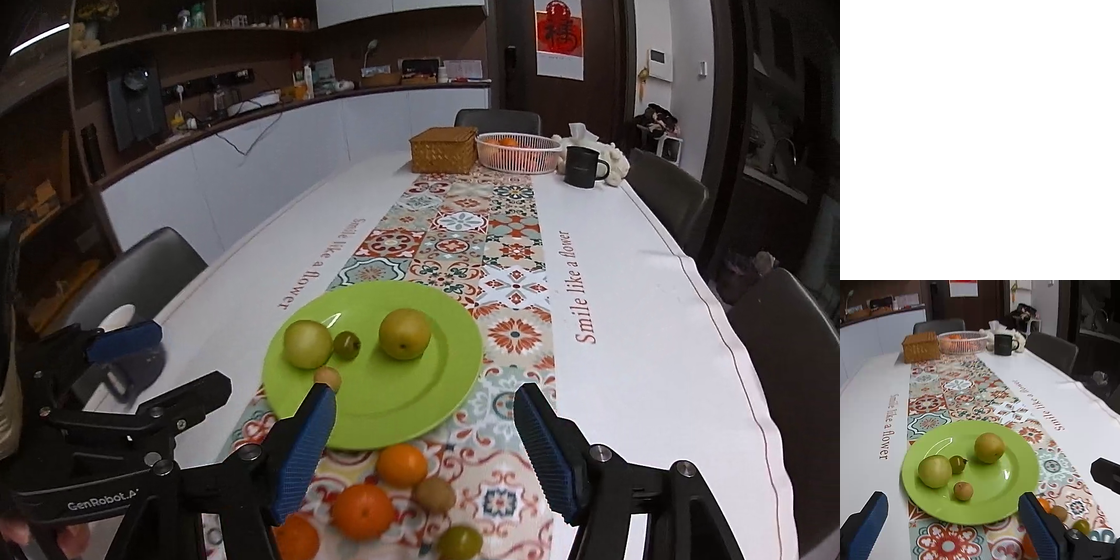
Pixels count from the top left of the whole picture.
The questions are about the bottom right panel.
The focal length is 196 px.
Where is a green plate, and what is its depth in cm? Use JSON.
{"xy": [996, 503], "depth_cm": 25.4}
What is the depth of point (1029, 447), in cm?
32.2
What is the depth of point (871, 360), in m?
0.93
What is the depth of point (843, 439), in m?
0.41
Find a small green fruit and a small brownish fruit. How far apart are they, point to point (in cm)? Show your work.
Small green fruit: pixel (957, 464), depth ≈ 29.7 cm
Small brownish fruit: pixel (963, 491), depth ≈ 25.7 cm
Gap in the image plane ≈ 3.3 cm
Depth gap = 29.7 − 25.7 = 4.0 cm
Straight-line distance = √(gap in the image plane² + depth gap²) = √(3.3² + 4.0²) = 5.2 cm
